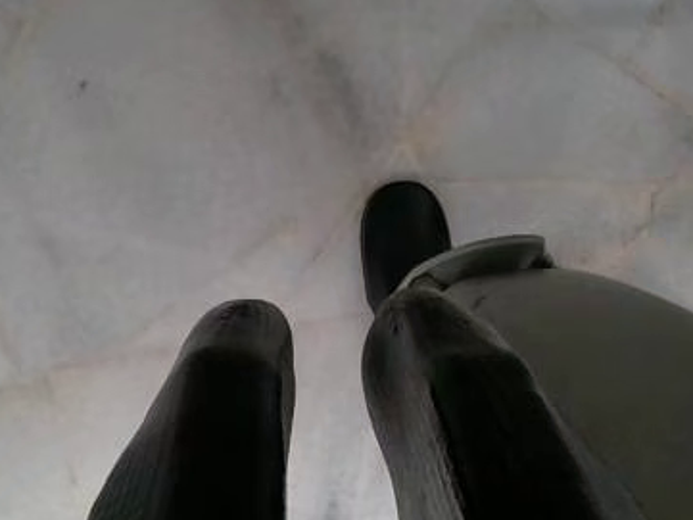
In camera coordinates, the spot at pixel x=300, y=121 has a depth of 641 mm.
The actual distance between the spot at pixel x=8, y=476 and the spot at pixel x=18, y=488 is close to 13 mm.
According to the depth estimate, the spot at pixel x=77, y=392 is 653 mm from the camera.
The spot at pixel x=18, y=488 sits 658 mm from the camera.
